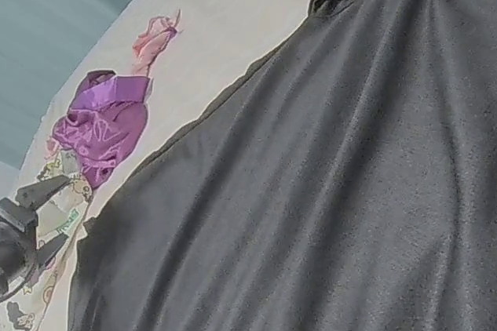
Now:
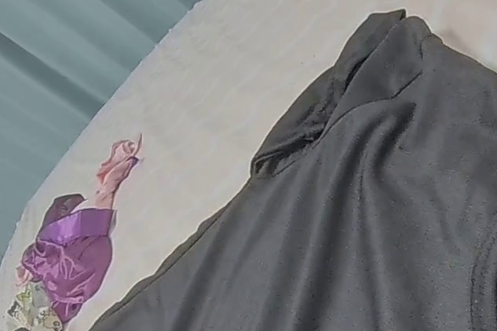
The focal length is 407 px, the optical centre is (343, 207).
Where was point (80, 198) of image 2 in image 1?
[114, 73]
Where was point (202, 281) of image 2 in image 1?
[251, 115]
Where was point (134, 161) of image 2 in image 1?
[173, 33]
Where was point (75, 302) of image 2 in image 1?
[107, 166]
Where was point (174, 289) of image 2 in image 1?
[217, 132]
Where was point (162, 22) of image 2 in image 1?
out of view
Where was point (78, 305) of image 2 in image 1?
[109, 169]
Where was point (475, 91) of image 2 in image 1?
out of view
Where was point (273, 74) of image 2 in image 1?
out of view
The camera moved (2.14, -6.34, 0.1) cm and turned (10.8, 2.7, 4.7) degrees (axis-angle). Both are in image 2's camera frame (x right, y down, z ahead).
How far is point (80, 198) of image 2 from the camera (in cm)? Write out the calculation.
Same point in image 1: (114, 73)
Lens distortion: too large to triangulate
Depth ≈ 68.4 cm
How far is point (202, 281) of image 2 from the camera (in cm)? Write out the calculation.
Same point in image 1: (251, 115)
Lens distortion: too large to triangulate
Depth ≈ 30.5 cm
